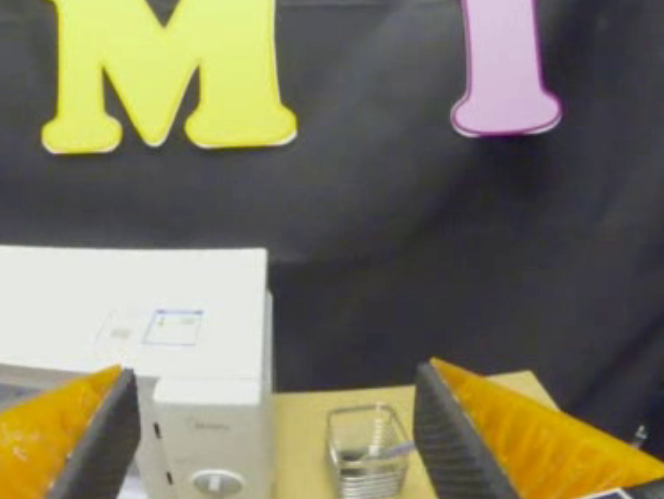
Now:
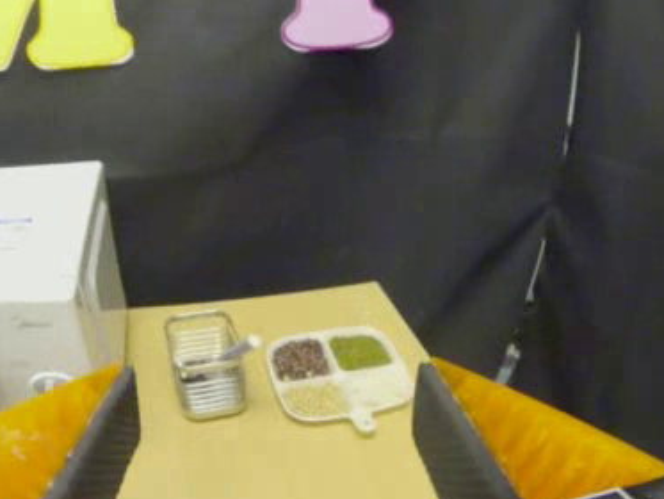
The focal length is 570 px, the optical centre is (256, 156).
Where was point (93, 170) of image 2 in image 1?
[259, 258]
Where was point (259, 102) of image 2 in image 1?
[424, 187]
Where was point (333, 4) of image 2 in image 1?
[505, 88]
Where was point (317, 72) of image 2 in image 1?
[484, 156]
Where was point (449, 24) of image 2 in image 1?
[613, 105]
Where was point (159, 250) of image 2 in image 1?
[317, 335]
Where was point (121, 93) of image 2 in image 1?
[283, 173]
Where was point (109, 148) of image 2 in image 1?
[270, 231]
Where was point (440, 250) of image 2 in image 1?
[594, 338]
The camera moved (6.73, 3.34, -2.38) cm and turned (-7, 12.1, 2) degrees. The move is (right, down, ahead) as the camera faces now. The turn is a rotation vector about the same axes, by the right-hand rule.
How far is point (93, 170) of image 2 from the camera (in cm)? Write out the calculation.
Same point in image 1: (259, 258)
Lens distortion: too large to triangulate
Estimated depth ≈ 67.7 cm
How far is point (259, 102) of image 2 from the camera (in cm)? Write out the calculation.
Same point in image 1: (424, 187)
Lens distortion: too large to triangulate
Estimated depth ≈ 82.2 cm
